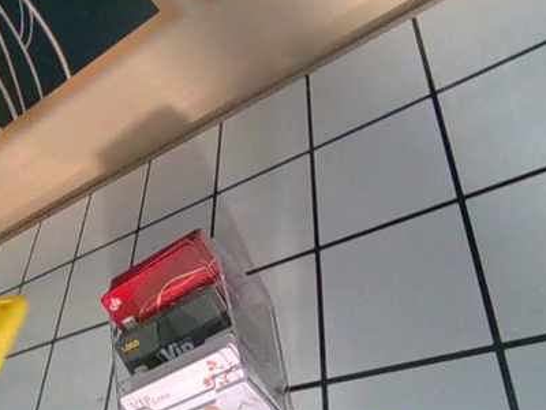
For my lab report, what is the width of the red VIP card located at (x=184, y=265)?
approx. 1.4 inches

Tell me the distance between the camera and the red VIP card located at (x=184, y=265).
approx. 14.2 inches

